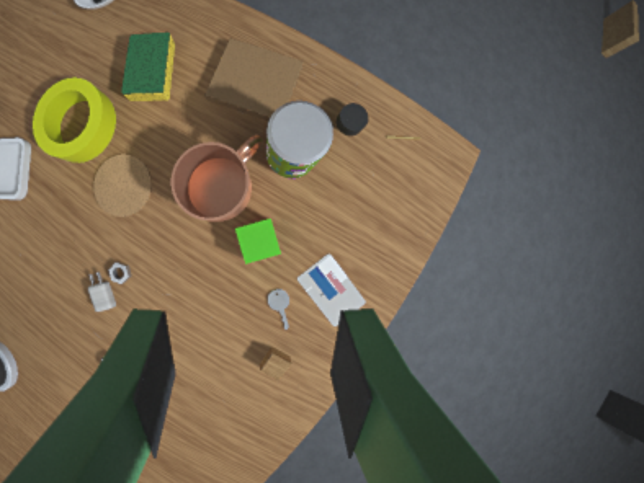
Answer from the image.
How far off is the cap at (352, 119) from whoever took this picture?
17.6 inches
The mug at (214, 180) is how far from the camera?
17.5 inches
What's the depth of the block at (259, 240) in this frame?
16.5 inches
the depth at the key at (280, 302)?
18.4 inches
